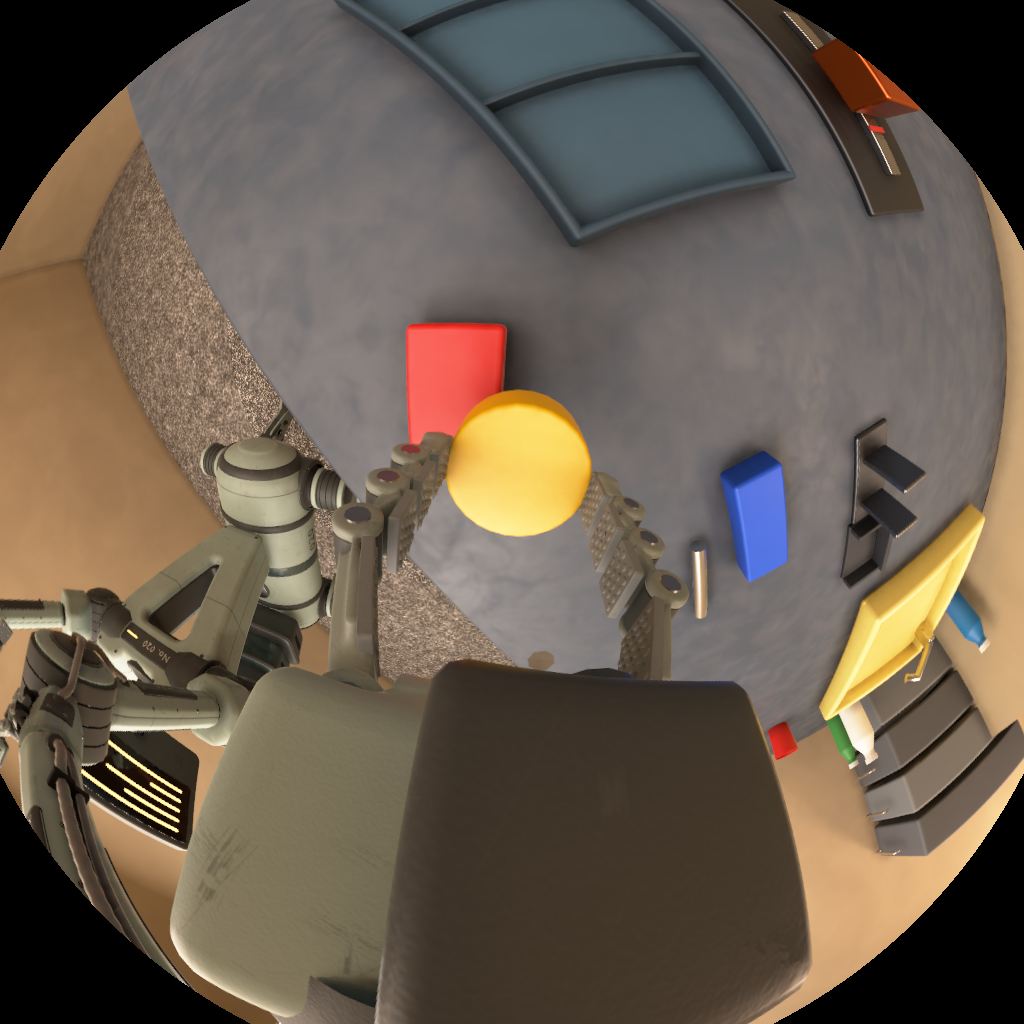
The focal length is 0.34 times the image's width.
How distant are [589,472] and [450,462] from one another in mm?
65

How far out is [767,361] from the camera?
0.199 meters

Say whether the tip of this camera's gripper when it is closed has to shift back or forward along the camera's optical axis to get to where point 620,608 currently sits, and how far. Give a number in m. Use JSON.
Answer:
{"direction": "back", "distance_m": 0.040}

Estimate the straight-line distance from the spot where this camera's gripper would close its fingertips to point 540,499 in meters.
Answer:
0.021

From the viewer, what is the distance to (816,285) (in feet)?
0.513

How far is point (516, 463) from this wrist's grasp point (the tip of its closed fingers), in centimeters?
1.5

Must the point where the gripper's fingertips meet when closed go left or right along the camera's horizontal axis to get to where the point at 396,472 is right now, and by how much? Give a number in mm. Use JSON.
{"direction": "left", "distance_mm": 41}

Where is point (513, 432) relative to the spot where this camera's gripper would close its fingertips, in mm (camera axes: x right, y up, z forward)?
(-2, 25, 0)

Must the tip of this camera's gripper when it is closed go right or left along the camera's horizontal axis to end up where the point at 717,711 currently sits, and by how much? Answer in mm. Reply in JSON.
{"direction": "right", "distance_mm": 16}

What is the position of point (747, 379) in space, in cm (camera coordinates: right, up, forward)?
(18.0, 10.1, 20.9)

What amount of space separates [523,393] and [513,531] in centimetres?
6.9

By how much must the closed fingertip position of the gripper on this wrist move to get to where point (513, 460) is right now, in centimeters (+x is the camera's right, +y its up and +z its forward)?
(-0.2, 1.4, 0.7)

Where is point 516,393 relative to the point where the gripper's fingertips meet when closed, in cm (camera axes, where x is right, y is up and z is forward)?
(0.0, 4.7, 1.1)

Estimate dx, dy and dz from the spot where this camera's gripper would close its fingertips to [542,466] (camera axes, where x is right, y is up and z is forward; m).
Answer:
(0.011, 0.011, 0.008)

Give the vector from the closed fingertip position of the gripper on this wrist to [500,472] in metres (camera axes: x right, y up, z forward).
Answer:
(-0.008, 0.009, 0.010)

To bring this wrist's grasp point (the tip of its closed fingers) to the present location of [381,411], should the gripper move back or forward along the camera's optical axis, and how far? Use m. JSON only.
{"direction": "forward", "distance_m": 0.088}

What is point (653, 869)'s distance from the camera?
12 millimetres

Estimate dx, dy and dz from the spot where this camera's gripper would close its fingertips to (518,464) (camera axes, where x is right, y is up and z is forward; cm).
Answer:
(0.0, 1.2, 0.8)

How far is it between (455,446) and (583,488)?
6.3cm

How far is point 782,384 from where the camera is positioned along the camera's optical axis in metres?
0.206
